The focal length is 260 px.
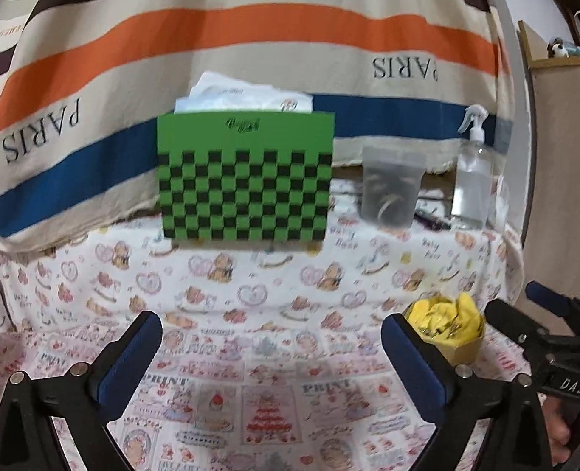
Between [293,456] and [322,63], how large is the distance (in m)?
0.452

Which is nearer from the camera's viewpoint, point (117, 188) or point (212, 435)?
point (212, 435)

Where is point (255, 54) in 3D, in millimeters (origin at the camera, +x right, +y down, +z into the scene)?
(-41, -246, 291)

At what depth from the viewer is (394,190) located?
1.039 feet

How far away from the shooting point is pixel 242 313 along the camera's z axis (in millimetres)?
322

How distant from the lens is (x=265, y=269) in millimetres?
303

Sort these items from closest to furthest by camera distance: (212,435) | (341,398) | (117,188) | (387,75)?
(212,435)
(341,398)
(117,188)
(387,75)

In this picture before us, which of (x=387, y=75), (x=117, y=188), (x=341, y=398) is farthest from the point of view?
(x=387, y=75)

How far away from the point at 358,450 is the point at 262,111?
322 mm

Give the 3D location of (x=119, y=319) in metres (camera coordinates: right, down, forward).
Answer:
(-0.245, 0.123, 0.303)

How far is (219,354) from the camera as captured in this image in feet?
0.920

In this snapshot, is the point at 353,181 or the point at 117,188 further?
the point at 353,181

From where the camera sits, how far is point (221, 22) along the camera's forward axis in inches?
10.25

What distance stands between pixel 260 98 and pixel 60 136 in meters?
0.248

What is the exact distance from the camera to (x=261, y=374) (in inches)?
10.23

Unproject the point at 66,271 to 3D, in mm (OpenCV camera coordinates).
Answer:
(-312, 51, 264)

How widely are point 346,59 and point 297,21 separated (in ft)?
0.294

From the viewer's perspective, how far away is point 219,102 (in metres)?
0.246

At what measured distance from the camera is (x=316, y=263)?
30.9cm

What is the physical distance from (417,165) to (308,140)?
0.524ft

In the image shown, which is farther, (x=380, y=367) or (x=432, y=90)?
(x=432, y=90)

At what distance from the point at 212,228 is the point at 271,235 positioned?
2.43 inches

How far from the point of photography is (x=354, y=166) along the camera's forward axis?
40.9 cm
